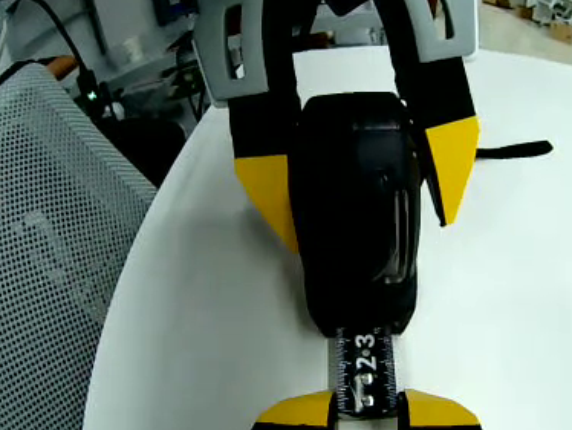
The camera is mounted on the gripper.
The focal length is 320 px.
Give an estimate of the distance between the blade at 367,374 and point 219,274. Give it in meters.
0.104 m
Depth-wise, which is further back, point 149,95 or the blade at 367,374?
Point 149,95
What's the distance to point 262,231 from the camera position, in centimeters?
20.2 cm
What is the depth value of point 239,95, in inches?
4.6 in
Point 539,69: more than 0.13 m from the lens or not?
Yes
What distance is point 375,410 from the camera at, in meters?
0.105 m
